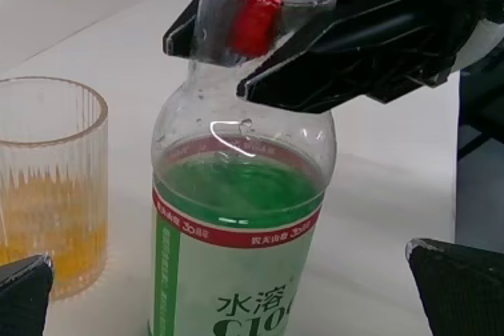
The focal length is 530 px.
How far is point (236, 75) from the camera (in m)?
0.158
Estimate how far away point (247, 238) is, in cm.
18.0
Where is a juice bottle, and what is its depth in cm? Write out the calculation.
Location: (243, 170)
Opposite edges: (154, 140), (334, 157)
Span in pixels = √((334 - 154)² + (157 - 140)²) = 181 px
Real span ≈ 6.2 cm
Depth = focal length · real span / span in pixels = 530 · 6.2 / 181 = 18.2 cm
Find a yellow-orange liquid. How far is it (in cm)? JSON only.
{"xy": [51, 216], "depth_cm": 25.4}
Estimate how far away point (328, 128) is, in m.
0.175
